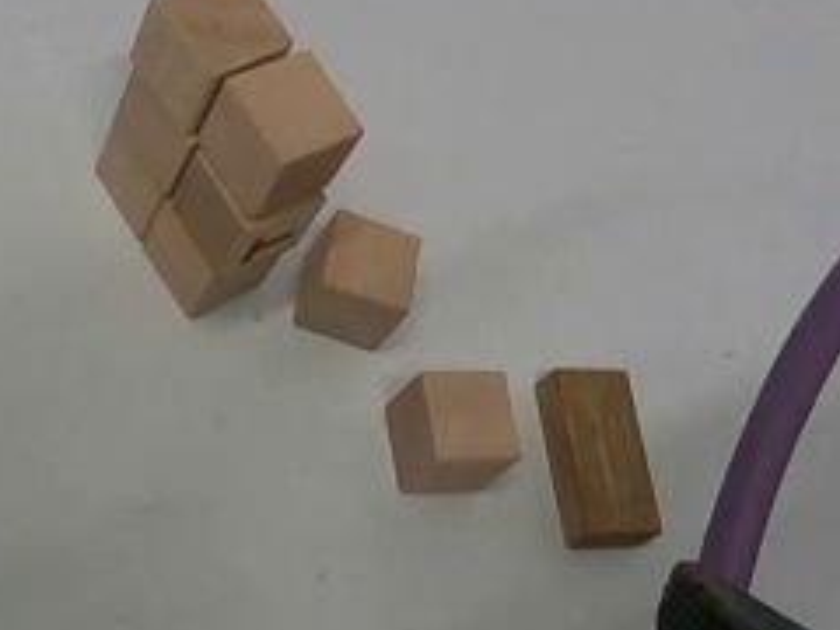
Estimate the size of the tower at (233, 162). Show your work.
Physical span ~ 7.4 cm
Opposite edges: (138, 34), (293, 241)
Span in pixels = sqrt((293 - 138)**2 + (241 - 34)**2) = 259 px
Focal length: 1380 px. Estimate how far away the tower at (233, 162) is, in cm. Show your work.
Distance = focal length * physical span / span in pixels = 1380 * 7.4 / 259 = 39.4 cm
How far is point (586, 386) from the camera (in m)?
0.465
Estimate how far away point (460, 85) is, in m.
0.517
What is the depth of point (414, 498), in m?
0.443
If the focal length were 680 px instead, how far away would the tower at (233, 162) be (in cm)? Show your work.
Distance = focal length * physical span / span in pixels = 680 * 7.4 / 259 = 19.4 cm
